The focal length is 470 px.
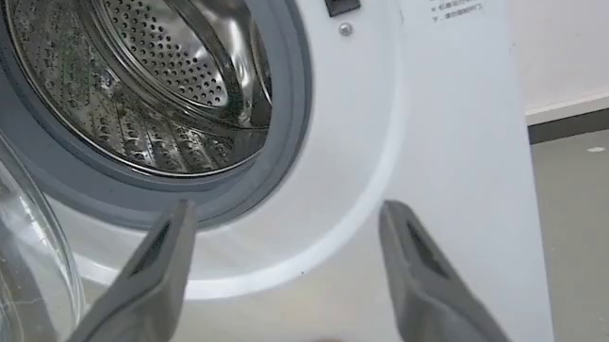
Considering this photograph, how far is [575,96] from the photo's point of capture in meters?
0.826

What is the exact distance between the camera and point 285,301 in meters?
0.473

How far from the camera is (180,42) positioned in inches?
30.01

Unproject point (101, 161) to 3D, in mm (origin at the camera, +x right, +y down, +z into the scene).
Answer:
(-235, -11, 519)

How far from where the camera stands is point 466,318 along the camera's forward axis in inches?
3.03

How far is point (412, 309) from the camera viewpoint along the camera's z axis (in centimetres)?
8.5

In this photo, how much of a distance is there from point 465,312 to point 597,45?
0.860 m

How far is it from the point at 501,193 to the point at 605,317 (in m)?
0.344

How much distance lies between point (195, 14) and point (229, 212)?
16.53 inches

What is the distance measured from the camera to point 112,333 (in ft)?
0.236

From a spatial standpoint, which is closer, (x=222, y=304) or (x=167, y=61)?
(x=222, y=304)

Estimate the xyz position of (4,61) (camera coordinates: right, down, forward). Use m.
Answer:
(-0.302, -0.110, 0.445)

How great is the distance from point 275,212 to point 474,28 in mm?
230

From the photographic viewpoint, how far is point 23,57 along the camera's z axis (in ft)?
1.546

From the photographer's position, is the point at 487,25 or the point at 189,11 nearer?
the point at 487,25

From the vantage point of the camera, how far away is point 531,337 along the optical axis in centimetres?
44.9

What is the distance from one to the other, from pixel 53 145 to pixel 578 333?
65.4 cm

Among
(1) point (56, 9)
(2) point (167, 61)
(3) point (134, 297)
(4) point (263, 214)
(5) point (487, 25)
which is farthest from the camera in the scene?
(2) point (167, 61)

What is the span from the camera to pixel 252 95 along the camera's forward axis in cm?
79.5

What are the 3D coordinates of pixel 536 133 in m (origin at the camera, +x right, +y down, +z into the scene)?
(0.424, -0.069, 0.870)

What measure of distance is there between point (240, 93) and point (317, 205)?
16.92 inches

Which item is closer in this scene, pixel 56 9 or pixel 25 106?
pixel 25 106

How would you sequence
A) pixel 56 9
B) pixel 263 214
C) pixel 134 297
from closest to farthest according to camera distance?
1. pixel 134 297
2. pixel 263 214
3. pixel 56 9
